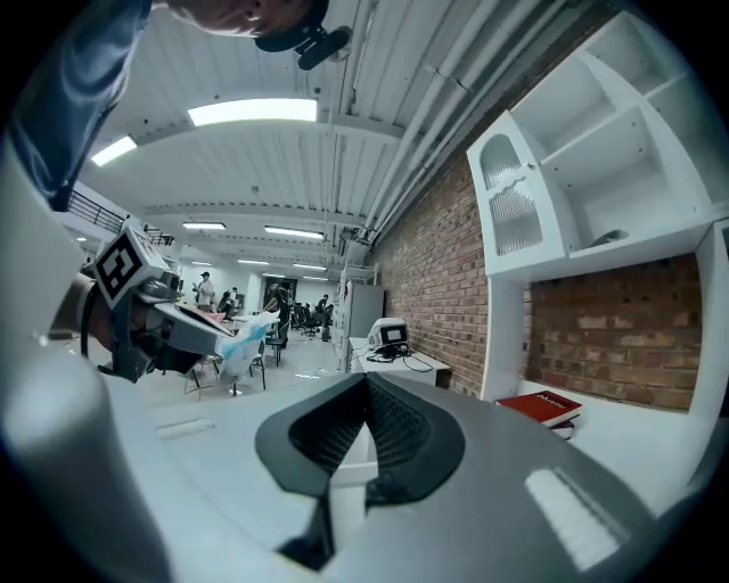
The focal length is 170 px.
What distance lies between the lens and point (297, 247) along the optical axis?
4.071 meters

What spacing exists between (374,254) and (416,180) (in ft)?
7.513

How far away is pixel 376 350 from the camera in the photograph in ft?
4.539

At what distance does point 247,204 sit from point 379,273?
9.969ft

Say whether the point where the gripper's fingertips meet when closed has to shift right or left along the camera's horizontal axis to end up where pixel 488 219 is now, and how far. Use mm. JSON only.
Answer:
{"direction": "right", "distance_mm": 485}

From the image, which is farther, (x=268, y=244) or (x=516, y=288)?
(x=268, y=244)

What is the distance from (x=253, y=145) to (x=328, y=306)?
135.49 inches

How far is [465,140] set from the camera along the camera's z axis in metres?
1.045

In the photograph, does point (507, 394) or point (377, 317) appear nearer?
point (507, 394)

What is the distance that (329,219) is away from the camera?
3139mm

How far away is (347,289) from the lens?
2.647 meters

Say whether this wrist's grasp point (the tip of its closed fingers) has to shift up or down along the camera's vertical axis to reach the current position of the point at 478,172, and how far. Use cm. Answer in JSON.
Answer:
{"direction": "up", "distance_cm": 57.1}

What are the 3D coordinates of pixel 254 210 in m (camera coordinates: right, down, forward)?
(-2.214, -1.572, 2.886)

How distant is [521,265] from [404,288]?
1.672 metres

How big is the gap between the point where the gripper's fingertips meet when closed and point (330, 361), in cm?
343.6

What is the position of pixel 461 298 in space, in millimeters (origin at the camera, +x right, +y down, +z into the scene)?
(669, 68, 1109)

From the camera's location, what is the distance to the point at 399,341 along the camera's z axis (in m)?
1.409

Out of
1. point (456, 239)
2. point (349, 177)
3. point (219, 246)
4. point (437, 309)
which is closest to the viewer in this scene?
point (456, 239)

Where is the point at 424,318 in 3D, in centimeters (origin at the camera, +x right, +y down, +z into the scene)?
(55.4, 27.8, 157.5)

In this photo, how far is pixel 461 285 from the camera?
3.678 feet

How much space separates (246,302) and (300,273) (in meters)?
1.616

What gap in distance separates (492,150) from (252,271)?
502.7 cm

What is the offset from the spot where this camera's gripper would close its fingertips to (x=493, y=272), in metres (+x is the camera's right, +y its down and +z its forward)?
(0.471, -0.113, 0.434)

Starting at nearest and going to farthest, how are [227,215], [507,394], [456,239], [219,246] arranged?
[507,394]
[456,239]
[227,215]
[219,246]

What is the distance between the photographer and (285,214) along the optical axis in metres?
3.014

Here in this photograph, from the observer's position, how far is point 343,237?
3.833 meters
